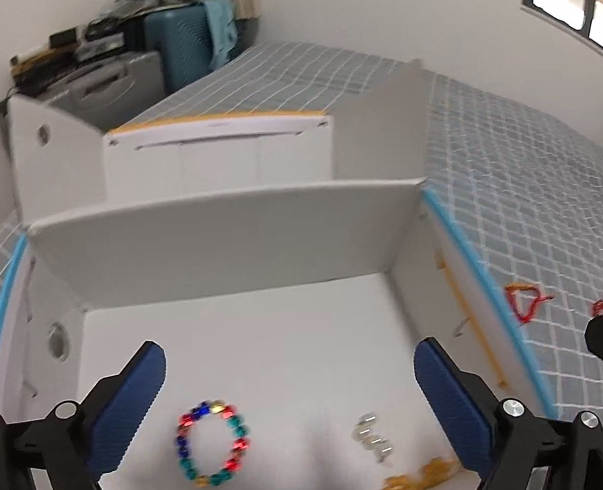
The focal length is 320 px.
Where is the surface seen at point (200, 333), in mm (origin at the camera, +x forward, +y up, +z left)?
(262, -78, 90)

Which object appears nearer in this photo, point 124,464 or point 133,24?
point 124,464

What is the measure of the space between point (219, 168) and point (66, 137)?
212 millimetres

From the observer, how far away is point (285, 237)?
0.839 feet

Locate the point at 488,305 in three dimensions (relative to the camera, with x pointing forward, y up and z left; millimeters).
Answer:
(182, -39, -126)

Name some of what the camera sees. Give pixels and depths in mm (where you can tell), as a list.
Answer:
- multicolour bead bracelet [213, 444]
- open white cardboard box [240, 240]: 246 mm

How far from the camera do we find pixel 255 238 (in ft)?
0.815

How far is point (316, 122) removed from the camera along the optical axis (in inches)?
17.48

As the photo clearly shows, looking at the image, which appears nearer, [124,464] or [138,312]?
[124,464]

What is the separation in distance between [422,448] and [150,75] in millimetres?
948

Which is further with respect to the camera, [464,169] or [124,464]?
[464,169]

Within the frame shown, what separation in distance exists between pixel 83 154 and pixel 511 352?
0.454m

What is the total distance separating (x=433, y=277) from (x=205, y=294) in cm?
20.5

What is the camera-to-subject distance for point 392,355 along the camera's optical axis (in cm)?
26.5

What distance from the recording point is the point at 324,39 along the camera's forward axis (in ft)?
3.282

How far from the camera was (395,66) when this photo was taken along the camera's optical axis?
2.997 ft

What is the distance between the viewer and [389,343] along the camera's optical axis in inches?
10.78

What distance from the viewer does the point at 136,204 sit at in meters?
0.197
